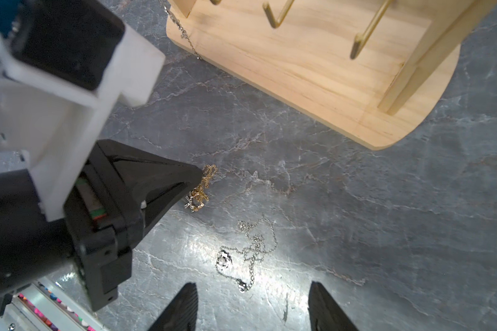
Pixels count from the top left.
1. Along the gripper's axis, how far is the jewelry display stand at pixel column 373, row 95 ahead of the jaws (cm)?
Approximately 9.5 cm.
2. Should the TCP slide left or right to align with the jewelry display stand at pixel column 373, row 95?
Right.
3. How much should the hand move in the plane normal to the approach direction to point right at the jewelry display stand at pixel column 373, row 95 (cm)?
Right: 8.6 cm, up: 7.1 cm.
